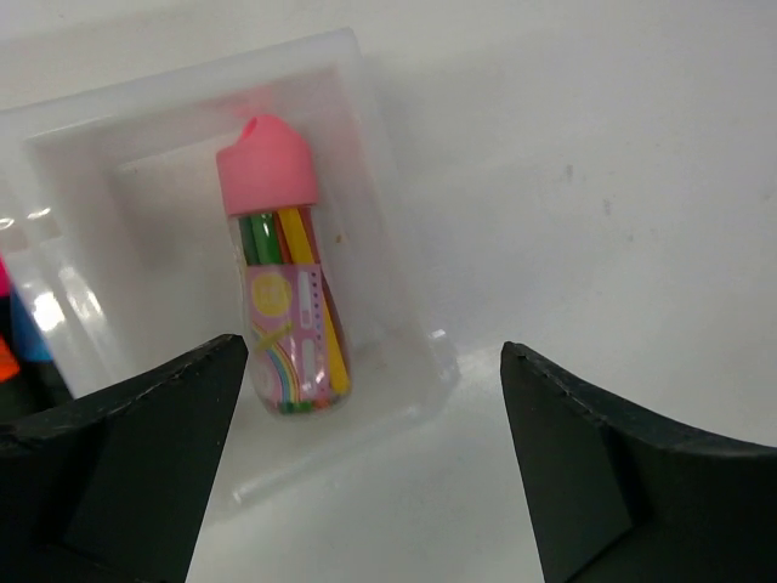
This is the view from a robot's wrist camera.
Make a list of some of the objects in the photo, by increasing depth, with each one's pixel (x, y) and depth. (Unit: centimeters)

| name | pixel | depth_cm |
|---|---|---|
| pencil tube with pink cap | [296, 363] | 20.6 |
| translucent white plastic bin | [114, 236] | 21.4 |

